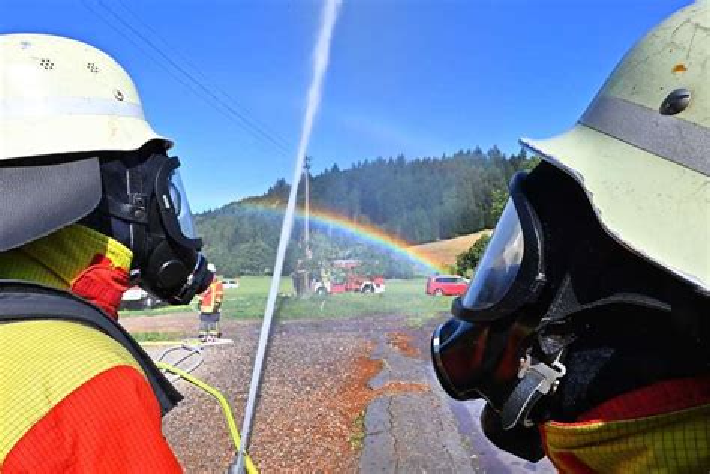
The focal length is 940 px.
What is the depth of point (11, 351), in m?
0.829
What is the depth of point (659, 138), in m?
0.865
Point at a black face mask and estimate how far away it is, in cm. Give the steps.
Location: (152, 224)
Edge pixels: (122, 155), (187, 302)
Size in pixels = √((187 − 122)² + (302 − 155)²) = 161 px
True size ≈ 19.7 cm
Distance from the camera = focal length × true size ÷ size in pixels = 940 × 19.7 ÷ 161 = 115.0 cm
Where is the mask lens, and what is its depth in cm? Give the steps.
Location: (498, 263)
Edge pixels: (475, 309), (514, 204)
Size in pixels = √((514 − 475)² + (309 − 204)²) = 112 px
True size ≈ 12.0 cm
Distance from the camera = focal length × true size ÷ size in pixels = 940 × 12.0 ÷ 112 = 100.7 cm
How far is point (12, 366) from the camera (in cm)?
82.0
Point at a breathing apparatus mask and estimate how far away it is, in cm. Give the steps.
Location: (539, 305)
Edge pixels: (483, 425), (593, 215)
Size in pixels = √((593 − 483)² + (425 − 215)²) = 237 px
True size ≈ 23.4 cm
Distance from the camera = focal length × true size ÷ size in pixels = 940 × 23.4 ÷ 237 = 92.8 cm
